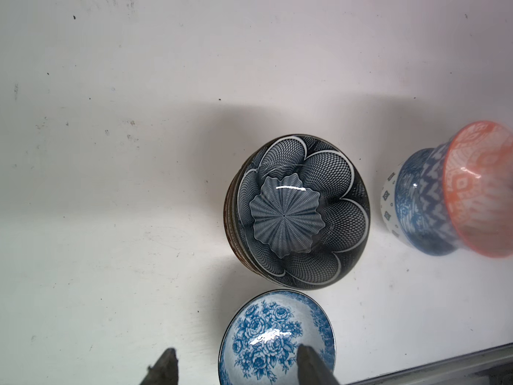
**Question:** What lateral offset do the fingertips have to make up to be aligned with the blue-and-white bowl @ 281,320?
**Answer:** right: 4.5 cm

**Question:** How far into the scene is the floral bowl @ 295,206, counting from the camera?
**Answer:** 23.8 cm

**Question:** The floral bowl @ 295,206 sits on which side of the fingers, left or right?
**Answer:** right

